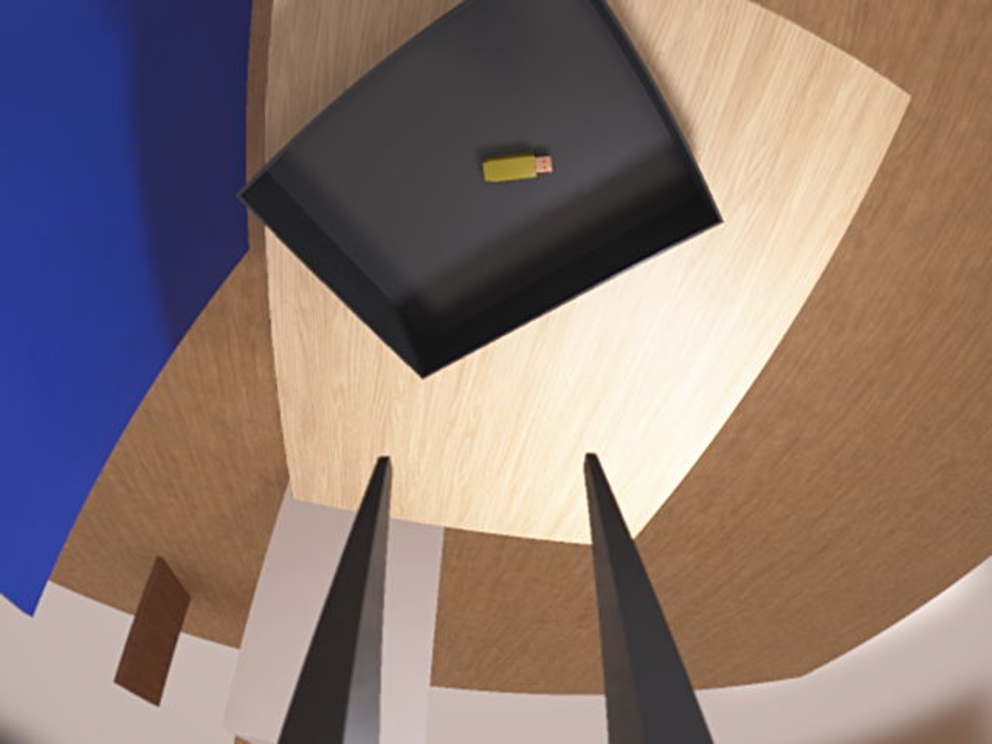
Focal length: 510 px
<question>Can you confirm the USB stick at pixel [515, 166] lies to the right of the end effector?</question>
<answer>yes</answer>
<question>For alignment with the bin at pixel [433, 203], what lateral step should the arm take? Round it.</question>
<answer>left by 0.04 m</answer>
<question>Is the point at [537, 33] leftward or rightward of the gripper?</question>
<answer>right</answer>
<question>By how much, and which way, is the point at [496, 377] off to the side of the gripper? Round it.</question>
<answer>right by 0.01 m</answer>
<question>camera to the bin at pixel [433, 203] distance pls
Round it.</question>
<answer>0.39 m</answer>
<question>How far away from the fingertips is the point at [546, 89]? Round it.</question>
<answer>0.30 m</answer>
